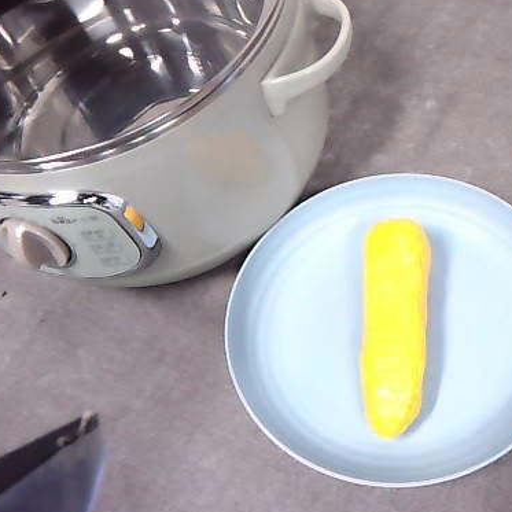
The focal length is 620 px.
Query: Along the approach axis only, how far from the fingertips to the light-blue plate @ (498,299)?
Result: 23.3 centimeters
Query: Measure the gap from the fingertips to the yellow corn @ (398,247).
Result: 23.8 centimeters
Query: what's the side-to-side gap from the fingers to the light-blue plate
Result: 10.6 centimeters to the right
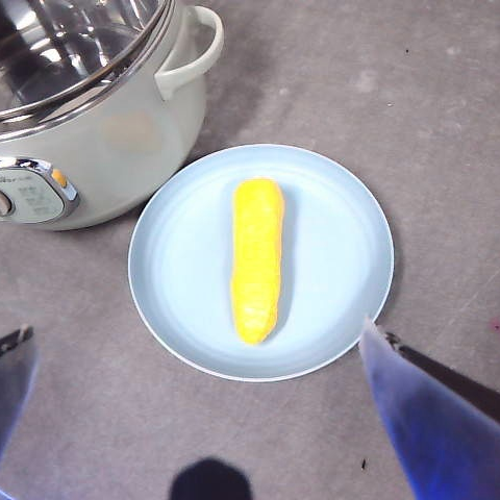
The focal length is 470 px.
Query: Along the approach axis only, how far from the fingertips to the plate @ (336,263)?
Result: 21.9 centimeters
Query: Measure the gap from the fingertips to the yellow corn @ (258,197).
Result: 24.0 centimeters
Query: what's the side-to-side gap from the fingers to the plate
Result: 10.4 centimeters to the right
